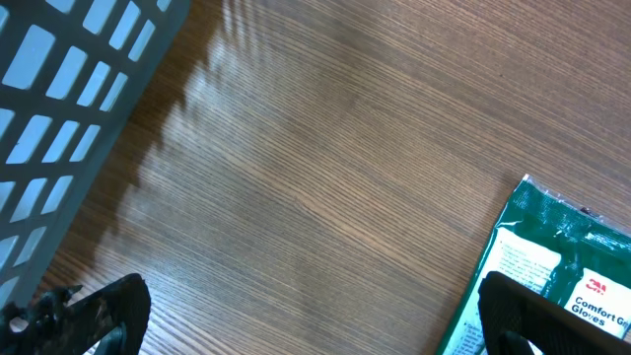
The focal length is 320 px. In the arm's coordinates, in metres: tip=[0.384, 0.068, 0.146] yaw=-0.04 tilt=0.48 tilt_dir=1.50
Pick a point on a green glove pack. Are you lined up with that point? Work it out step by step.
Green glove pack: at (557, 248)
Spot straight below the gripper: (312, 225)
Gap right in the image ≈ 0.193 m
Gap up in the image ≈ -0.016 m
Image right, in the arm's axes = (cos(yaw), sin(yaw)) = (cos(-0.04), sin(-0.04)) = (0.999, -0.040)
Image up, in the arm's axes = (-sin(yaw), cos(yaw)) = (0.040, 0.999)
Move = gap right * image right + gap up * image up = 0.193 * (0.999, -0.040) + (-0.016) * (0.040, 0.999) = (0.192, -0.024) m
Target = tip + move = (0.384, 0.068) + (0.192, -0.024) = (0.576, 0.044) m
Length of the move = sqrt(0.192^2 + (-0.024)^2) = 0.193 m
Lined up (within 0.02 m)? 0.193 >= 0.02, so no
